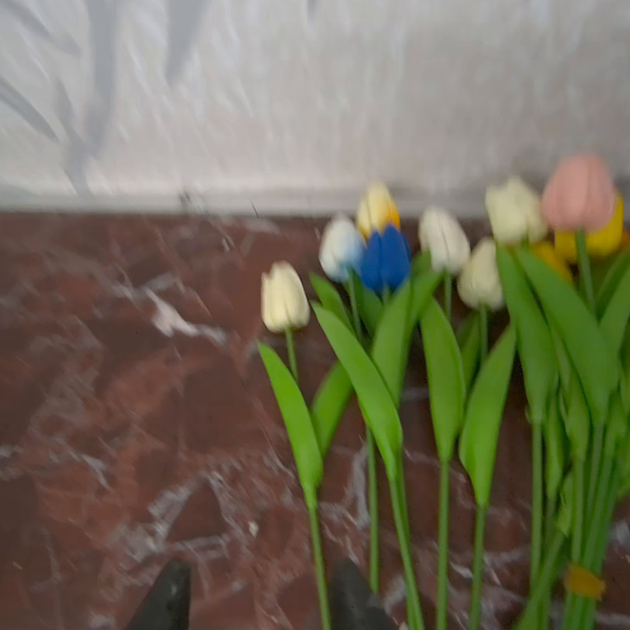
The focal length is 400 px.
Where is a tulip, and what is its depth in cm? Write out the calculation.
Location: (511, 199)
Endpoints: (508, 179), (521, 241)
Span in pixels = √((521 - 508)² + (241 - 179)²) = 63 px
Real span ≈ 4.4 cm
Distance = focal length · real span / span in pixels = 400 · 4.4 / 63 = 27.9 cm
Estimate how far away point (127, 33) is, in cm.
28.8
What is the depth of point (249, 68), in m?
0.297
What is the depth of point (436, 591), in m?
0.241
